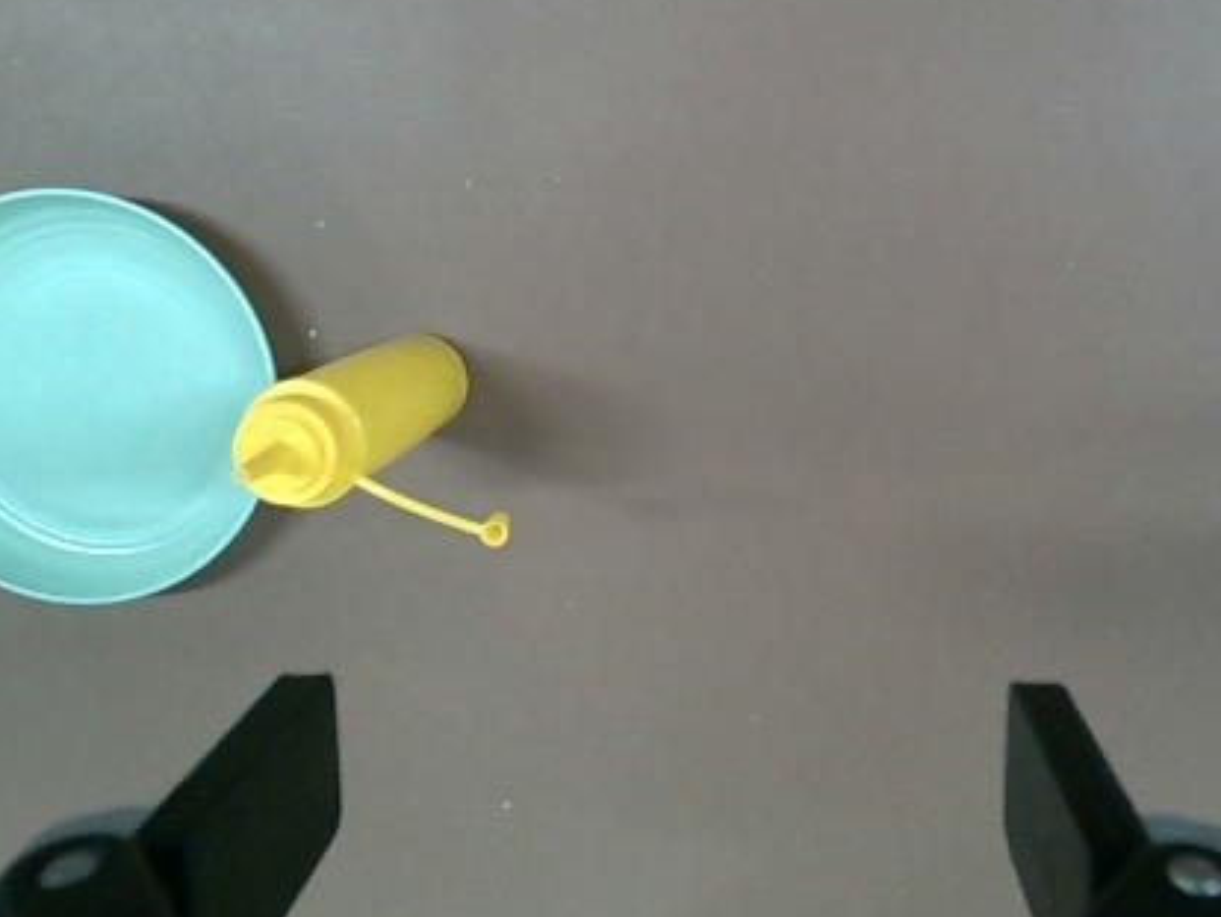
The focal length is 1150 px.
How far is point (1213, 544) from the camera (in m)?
0.54
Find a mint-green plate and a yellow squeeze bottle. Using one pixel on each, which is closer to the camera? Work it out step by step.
Mint-green plate: pixel (63, 352), depth: about 54.5 cm
Yellow squeeze bottle: pixel (331, 426), depth: about 39.8 cm
Comparison: 39.8 < 54.5
Closer: yellow squeeze bottle
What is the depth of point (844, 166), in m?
0.53
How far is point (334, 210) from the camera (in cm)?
53.9
